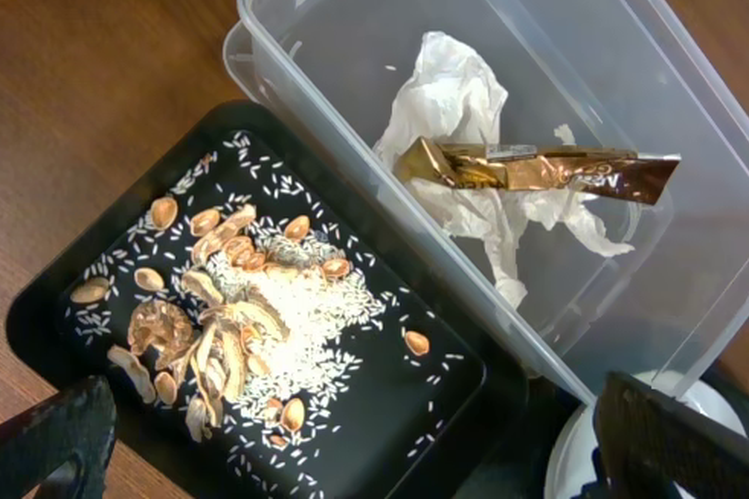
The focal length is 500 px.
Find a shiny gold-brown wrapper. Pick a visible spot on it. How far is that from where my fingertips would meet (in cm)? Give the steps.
Where the fingertips would meet: pixel (354, 401), depth ~ 9.5 cm
Shiny gold-brown wrapper: pixel (542, 171), depth ~ 30.3 cm
Ahead = object depth - fingertip depth = 30.3 - 9.5 = 20.8 cm
Right of the fingertips ~ 11.3 cm
Down from the fingertips ~ -6.7 cm
Total distance = sqrt(ahead**2 + right**2 + down**2) = sqrt(20.8**2 + 11.3**2 + (-6.7)**2) = 24.6 cm
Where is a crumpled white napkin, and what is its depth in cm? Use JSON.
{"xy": [458, 119], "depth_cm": 33.3}
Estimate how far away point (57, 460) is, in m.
0.077
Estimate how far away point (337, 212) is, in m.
0.332
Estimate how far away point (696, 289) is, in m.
0.317
